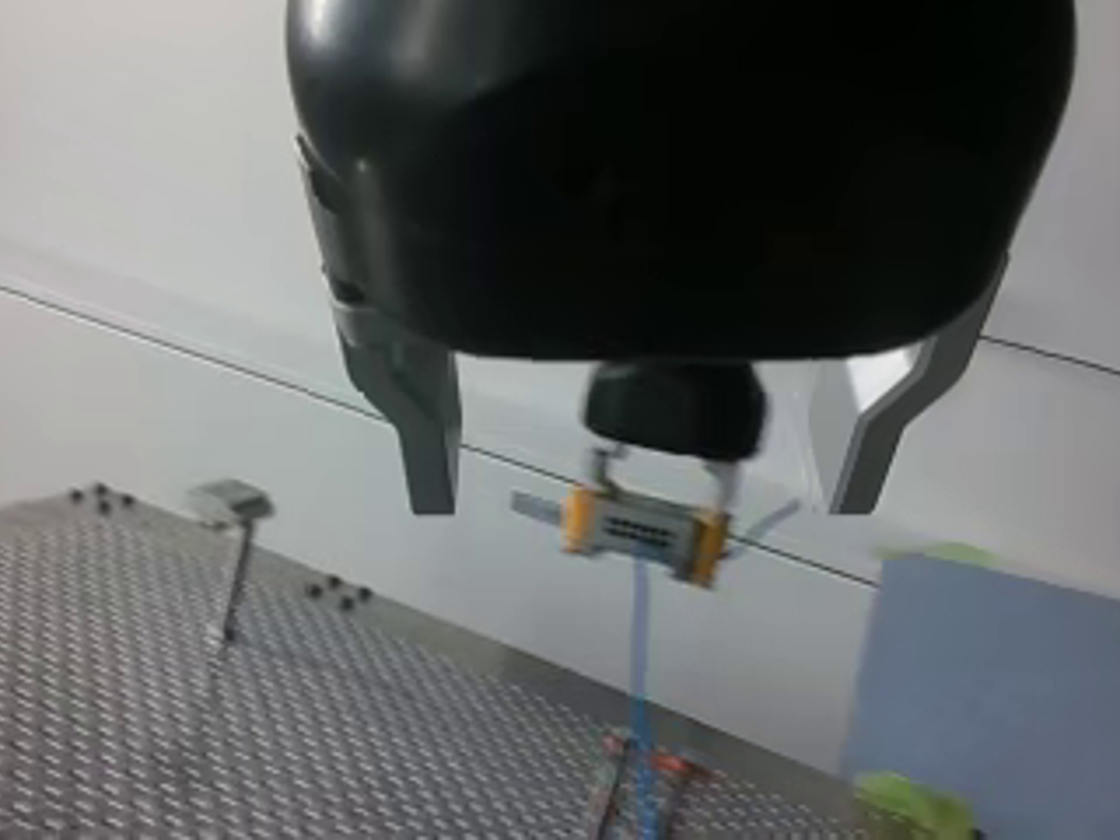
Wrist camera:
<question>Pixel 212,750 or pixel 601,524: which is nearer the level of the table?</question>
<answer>Pixel 212,750.</answer>
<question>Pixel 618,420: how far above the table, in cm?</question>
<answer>28.3 centimeters.</answer>
